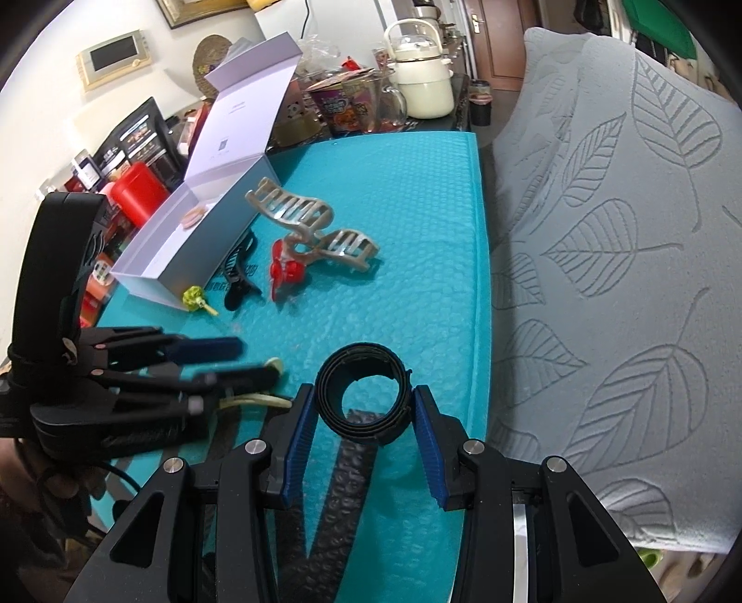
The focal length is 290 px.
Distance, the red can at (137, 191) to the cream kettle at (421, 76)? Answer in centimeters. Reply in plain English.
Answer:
roughly 55.7 cm
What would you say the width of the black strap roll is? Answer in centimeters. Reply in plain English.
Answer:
The black strap roll: about 3.8 cm.
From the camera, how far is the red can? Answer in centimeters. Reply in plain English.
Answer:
About 38.8 cm from the camera.
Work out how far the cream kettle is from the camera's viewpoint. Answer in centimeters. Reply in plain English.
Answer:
Estimated at 33.1 cm.
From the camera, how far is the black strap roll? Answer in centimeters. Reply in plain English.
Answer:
Around 11.8 cm.
